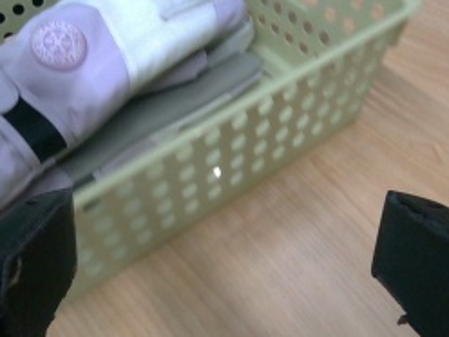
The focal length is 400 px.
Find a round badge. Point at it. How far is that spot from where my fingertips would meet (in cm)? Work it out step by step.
Where the fingertips would meet: at (216, 218), depth ≈ 11.2 cm
Round badge: at (60, 46), depth ≈ 21.8 cm
Ahead = object depth - fingertip depth = 21.8 - 11.2 = 10.6 cm
Right of the fingertips ≈ -7.9 cm
Down from the fingertips ≈ -9.0 cm
Straight-line distance = √(ahead² + right² + down²) = √(10.6² + (-7.9)² + (-9.0)²) = 16.0 cm
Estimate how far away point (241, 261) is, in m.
0.21
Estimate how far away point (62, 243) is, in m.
0.08
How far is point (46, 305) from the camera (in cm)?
7.6
